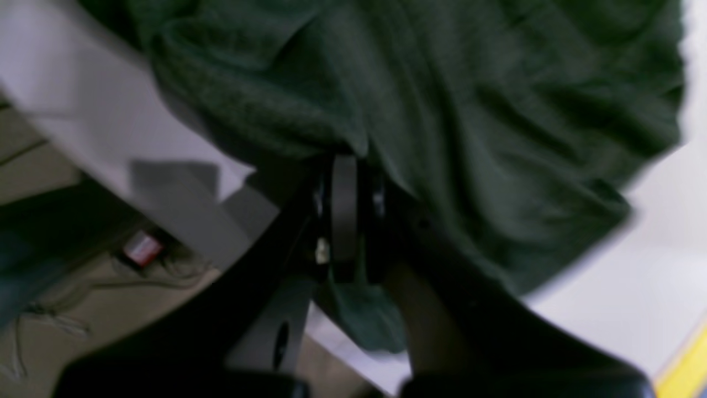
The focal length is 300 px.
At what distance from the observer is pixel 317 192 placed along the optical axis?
90mm

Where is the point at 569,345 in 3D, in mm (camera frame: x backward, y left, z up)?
(-47, -34, -23)

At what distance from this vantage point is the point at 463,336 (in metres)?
0.050

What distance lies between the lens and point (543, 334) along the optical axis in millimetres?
49

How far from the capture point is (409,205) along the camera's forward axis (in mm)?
84

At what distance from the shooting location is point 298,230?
75mm

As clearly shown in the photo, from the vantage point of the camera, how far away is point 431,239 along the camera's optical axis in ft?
0.234

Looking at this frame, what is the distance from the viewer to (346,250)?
3.66 inches

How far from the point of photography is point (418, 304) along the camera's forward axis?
0.223 ft

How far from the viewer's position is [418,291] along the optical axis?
0.217ft
